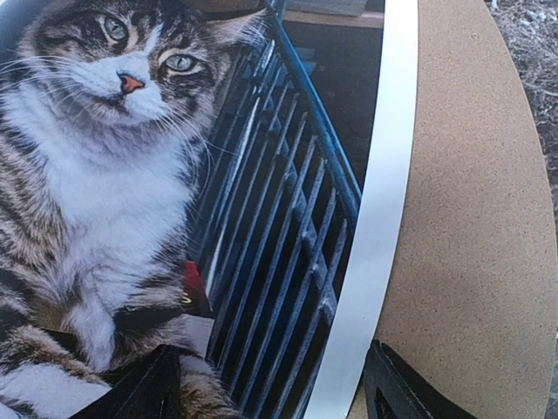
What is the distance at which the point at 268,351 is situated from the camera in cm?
10.0

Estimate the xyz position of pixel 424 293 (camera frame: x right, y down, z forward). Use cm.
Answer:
(5.4, 3.0, 9.3)

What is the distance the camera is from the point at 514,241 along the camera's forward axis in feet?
0.273

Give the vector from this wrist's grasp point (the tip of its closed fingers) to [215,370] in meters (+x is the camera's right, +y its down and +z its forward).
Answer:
(-0.021, 0.008, 0.006)

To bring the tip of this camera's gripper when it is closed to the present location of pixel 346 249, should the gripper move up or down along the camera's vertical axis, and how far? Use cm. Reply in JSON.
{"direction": "up", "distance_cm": 3.8}

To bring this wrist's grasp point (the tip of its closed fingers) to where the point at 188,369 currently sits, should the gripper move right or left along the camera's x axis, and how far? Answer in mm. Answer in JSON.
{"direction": "left", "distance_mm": 31}

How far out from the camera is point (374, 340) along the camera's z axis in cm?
9.4

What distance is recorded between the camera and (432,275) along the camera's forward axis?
93 mm

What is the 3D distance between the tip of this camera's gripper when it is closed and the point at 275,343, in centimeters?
0.8

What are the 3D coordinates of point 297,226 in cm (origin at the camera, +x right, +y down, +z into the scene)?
(0.9, 0.6, 10.7)

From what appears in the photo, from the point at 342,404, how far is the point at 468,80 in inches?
5.38

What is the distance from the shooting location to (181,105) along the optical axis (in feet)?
0.390

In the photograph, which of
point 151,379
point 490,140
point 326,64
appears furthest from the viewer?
point 326,64

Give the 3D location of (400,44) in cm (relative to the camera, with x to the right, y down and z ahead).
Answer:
(5.7, -7.3, 11.0)

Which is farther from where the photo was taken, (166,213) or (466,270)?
(166,213)

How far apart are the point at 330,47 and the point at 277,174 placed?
65 mm

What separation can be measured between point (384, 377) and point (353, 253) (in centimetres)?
4.4

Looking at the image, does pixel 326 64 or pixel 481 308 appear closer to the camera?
pixel 481 308

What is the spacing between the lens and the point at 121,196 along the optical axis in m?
0.113

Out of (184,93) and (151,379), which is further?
(184,93)

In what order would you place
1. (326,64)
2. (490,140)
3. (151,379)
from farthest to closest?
(326,64) > (490,140) > (151,379)

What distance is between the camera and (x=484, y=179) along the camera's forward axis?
0.091 metres

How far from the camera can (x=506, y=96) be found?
0.296ft

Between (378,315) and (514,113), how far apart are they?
0.320 ft

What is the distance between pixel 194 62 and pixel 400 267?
121mm

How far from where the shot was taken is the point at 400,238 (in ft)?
0.326

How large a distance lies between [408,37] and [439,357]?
0.431 ft
